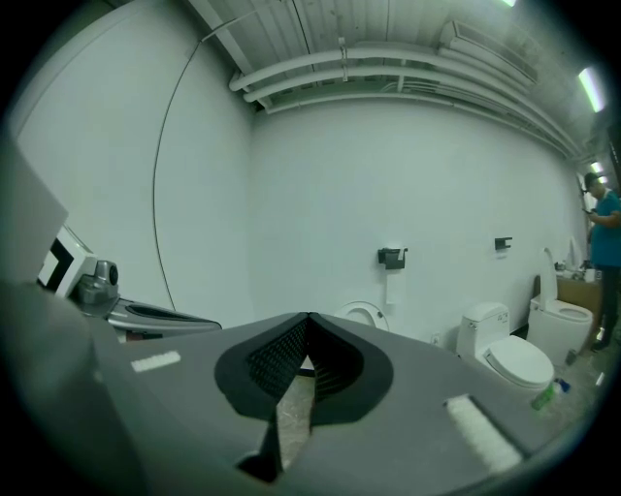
**Question:** At which pixel can you see any seat, and how far away, in inches? Not visible? Then just say unknown.
**Answer:** (363,313), 29.7in

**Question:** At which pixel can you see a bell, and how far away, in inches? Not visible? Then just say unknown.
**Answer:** unknown

